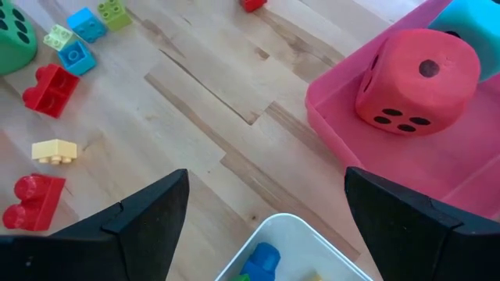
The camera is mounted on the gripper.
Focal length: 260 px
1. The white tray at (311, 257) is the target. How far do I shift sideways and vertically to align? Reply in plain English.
Go 0.055 m to the right and 0.155 m down.
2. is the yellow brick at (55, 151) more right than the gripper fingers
No
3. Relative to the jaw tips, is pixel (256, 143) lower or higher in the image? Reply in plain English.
Pixel (256, 143) is higher in the image.
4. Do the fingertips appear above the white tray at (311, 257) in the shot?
Yes.
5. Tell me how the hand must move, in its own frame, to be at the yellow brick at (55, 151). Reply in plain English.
In the gripper's frame, the offset from the fingertips to the yellow brick at (55, 151) is 0.237 m to the left, 0.060 m down and 0.172 m forward.
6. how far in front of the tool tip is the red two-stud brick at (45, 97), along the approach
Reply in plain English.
0.216 m more.
